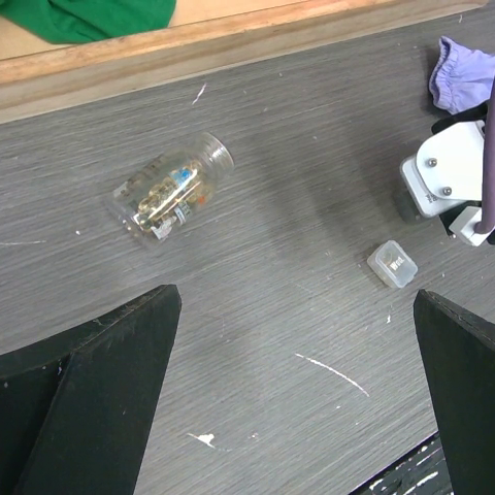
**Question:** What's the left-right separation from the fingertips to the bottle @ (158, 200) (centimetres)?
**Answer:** left 10.0 centimetres

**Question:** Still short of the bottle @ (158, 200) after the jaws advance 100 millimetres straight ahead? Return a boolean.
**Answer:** true

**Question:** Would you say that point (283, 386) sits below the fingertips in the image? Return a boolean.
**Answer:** true

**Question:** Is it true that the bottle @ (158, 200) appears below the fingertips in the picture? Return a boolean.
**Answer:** false

